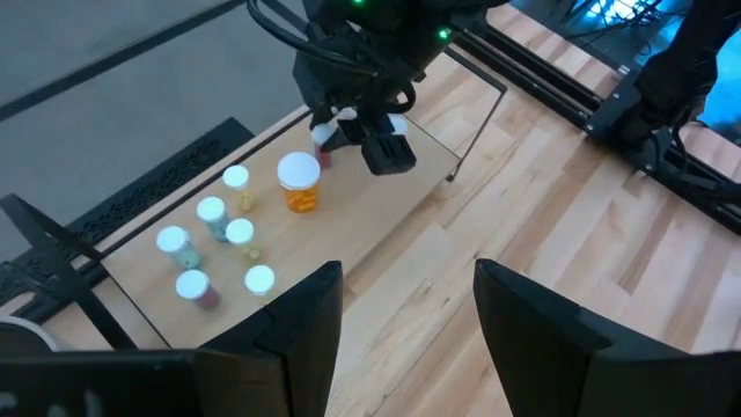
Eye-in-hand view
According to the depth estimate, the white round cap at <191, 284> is 13 inches from the camera.
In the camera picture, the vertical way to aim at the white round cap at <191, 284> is down.
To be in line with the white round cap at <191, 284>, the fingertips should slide 7 inches to the left.
